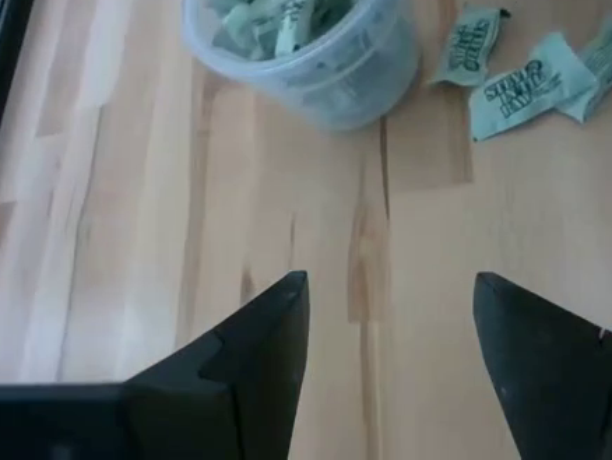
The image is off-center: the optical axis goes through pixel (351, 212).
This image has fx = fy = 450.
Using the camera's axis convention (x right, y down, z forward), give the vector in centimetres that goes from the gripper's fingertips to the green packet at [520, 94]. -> (6.9, -7.6, 10.2)
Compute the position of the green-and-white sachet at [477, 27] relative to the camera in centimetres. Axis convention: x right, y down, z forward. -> (6.5, -9.8, 23.5)
